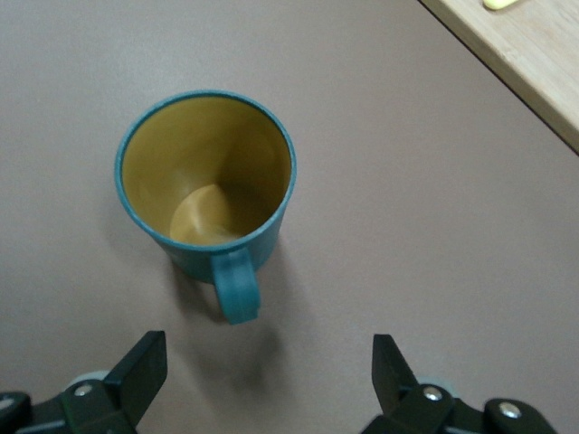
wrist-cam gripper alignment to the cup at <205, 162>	Left 46 mm, then up 94 mm.
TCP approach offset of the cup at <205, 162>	71 mm.
